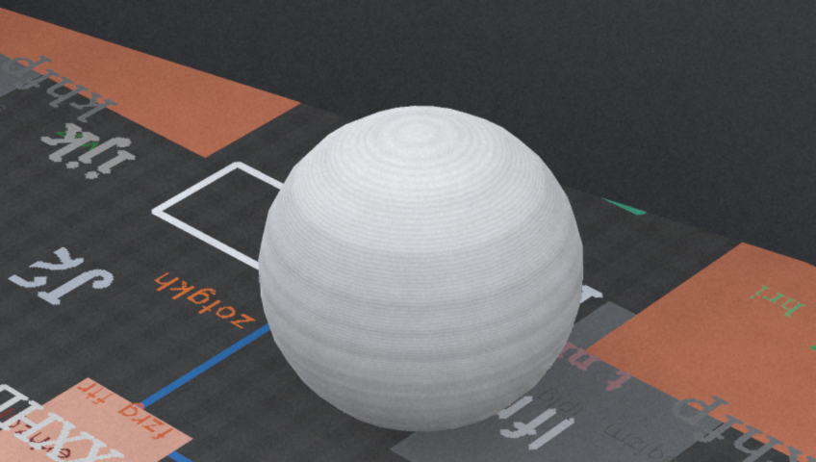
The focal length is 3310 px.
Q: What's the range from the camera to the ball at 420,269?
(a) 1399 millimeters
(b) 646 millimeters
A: b
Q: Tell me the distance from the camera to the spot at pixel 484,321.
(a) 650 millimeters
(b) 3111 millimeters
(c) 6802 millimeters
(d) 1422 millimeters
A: a
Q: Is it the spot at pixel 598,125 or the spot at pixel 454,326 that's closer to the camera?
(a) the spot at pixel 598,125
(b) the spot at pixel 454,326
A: b
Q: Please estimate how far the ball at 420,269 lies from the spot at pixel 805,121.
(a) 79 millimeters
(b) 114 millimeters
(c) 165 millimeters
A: b
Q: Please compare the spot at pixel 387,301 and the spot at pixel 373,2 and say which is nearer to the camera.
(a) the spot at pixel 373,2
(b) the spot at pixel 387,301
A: b
